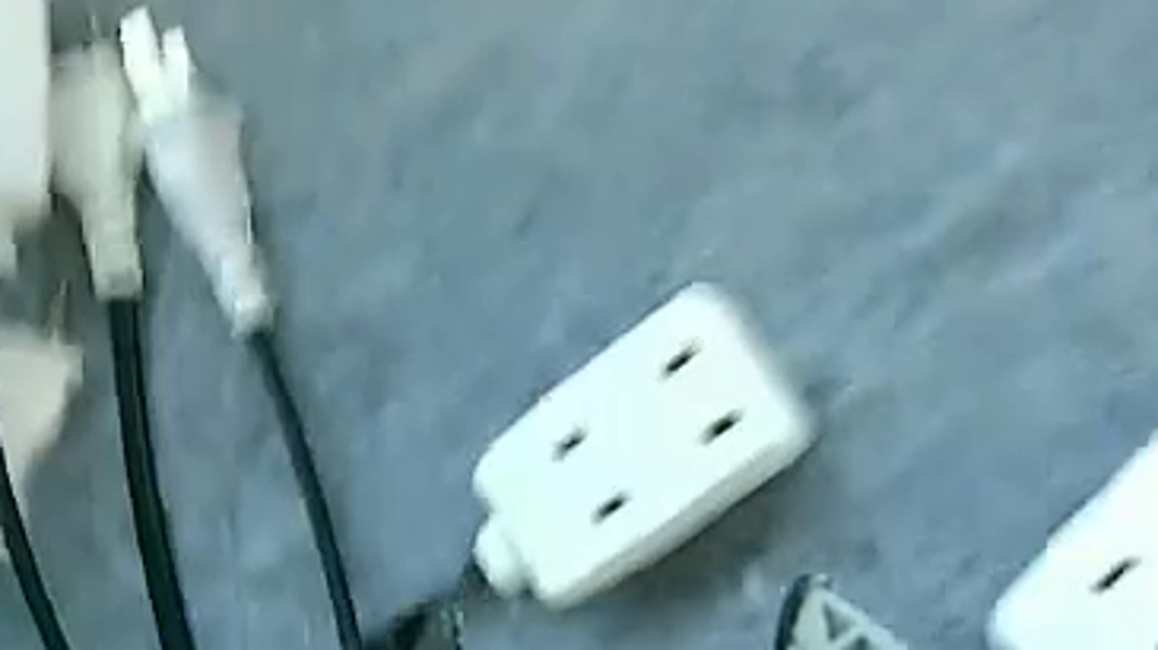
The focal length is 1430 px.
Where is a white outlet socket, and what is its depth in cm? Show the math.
Pixel: (642, 442)
Endpoints: (481, 566), (769, 352)
Span in pixels = sqrt((769 - 481)^2 + (566 - 352)^2) = 359 px
Actual span: about 6.0 cm
Depth = focal length * actual span / span in pixels = 1430 * 6.0 / 359 = 23.9 cm
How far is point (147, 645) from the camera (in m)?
0.275
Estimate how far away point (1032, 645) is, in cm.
20.4
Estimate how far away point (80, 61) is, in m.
0.265
